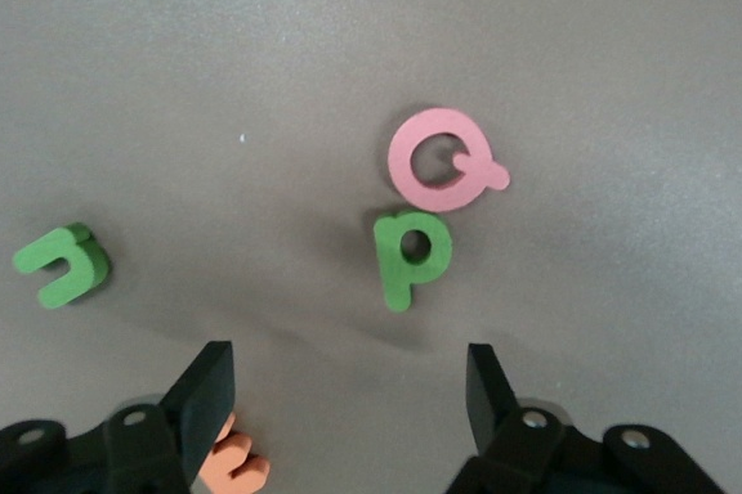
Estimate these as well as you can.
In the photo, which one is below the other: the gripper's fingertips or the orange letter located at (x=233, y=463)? the orange letter located at (x=233, y=463)
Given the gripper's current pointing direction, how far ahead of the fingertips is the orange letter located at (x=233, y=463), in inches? 0.5
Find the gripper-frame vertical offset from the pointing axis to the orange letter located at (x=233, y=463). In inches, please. down 1.5
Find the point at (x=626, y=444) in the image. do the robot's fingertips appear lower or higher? higher
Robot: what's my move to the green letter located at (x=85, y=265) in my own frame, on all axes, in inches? left 3.5, up 1.4, forward 0.3
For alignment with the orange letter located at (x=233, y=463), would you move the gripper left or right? left
